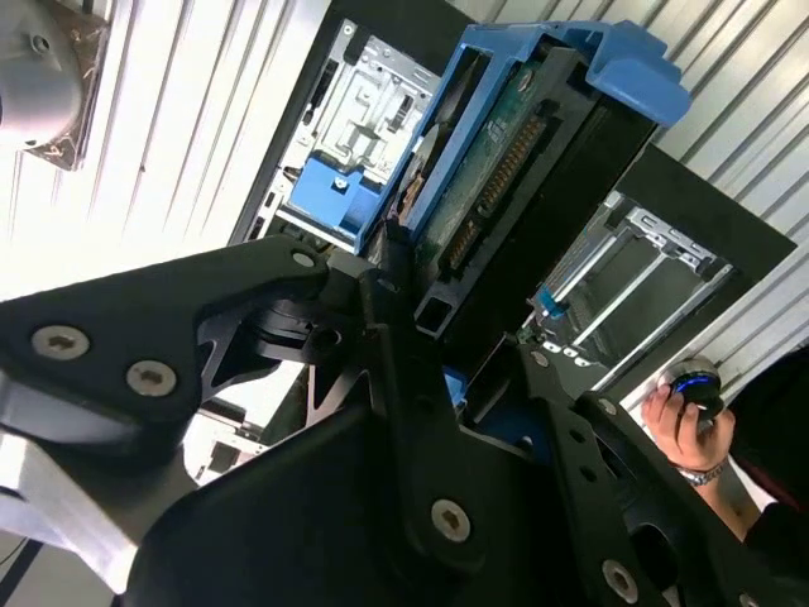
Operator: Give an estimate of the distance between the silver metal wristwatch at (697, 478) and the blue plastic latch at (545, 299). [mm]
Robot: The distance from the silver metal wristwatch at (697, 478) to the blue plastic latch at (545, 299) is 508 mm.
